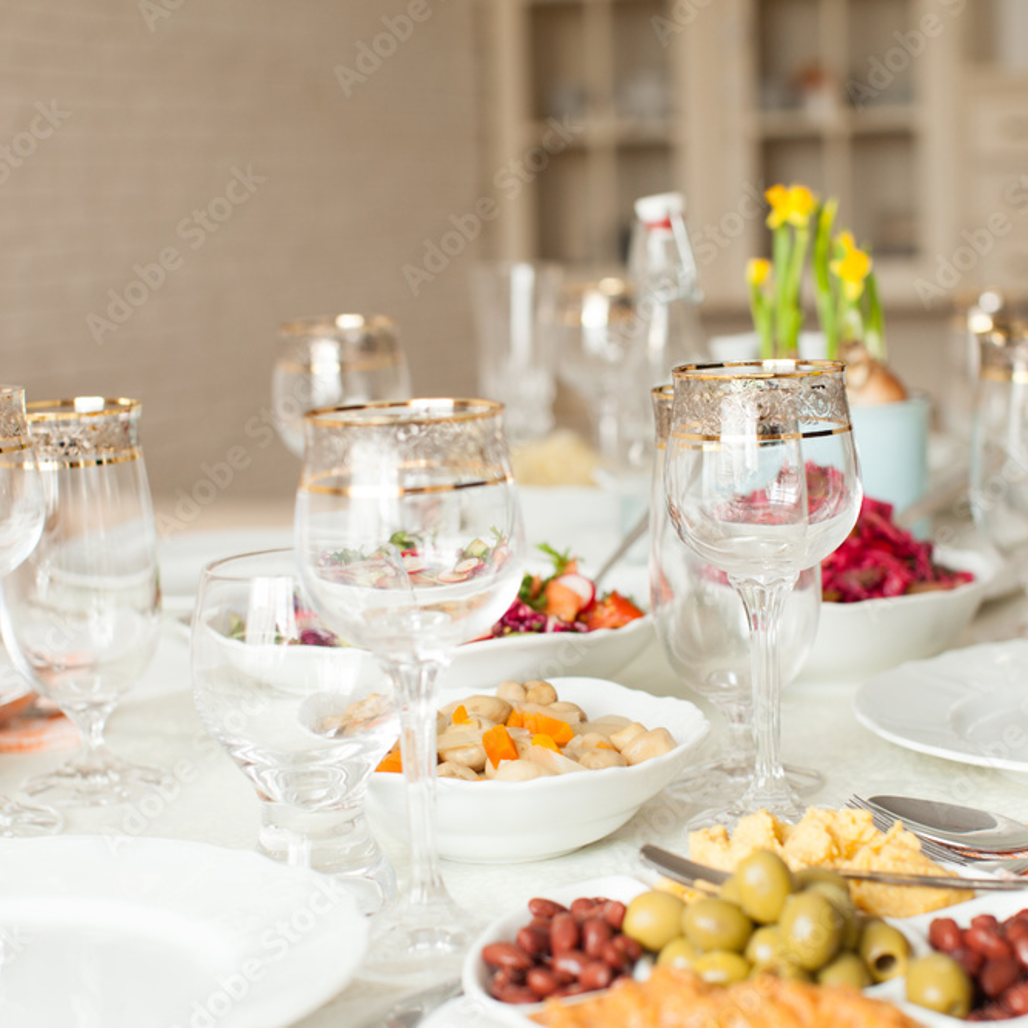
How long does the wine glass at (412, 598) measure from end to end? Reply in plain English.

It measures roughly 18.3 centimetres.

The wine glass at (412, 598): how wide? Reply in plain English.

That'd be about 6.6 centimetres.

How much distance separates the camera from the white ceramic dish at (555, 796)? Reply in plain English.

Close to 82.7 centimetres.

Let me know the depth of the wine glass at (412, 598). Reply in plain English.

Depth: 75.8 centimetres.

